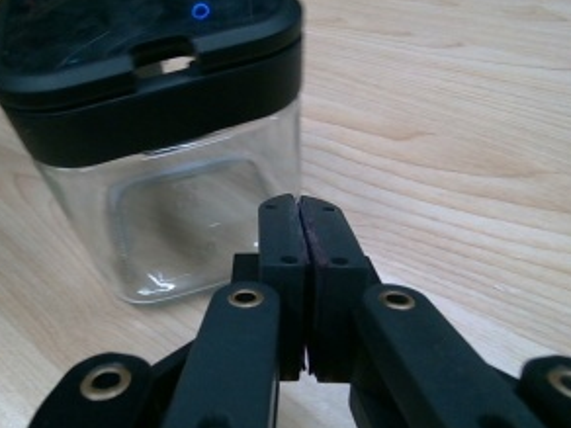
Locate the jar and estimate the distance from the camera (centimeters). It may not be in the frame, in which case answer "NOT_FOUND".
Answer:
(163, 129), 10.3 centimetres
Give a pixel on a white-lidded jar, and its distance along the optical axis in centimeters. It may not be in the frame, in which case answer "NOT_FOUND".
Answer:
NOT_FOUND
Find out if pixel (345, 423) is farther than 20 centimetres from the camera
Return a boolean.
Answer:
False
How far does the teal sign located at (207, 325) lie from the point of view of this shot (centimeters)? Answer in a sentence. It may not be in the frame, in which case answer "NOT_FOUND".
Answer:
NOT_FOUND
